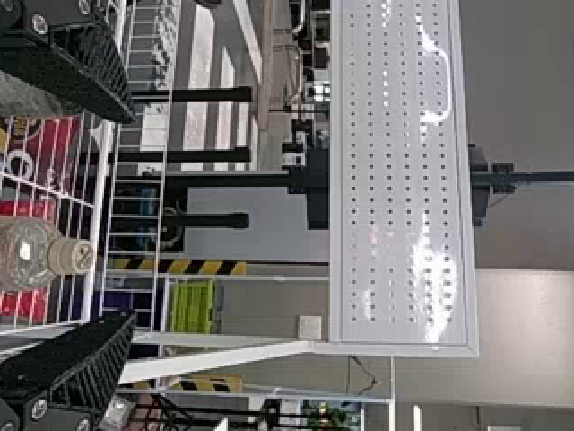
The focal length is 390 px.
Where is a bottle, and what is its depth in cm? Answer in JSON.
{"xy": [18, 252], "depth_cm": 31.0}
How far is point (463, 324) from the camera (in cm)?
50.3
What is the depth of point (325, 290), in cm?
211.7
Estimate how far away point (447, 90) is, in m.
0.562
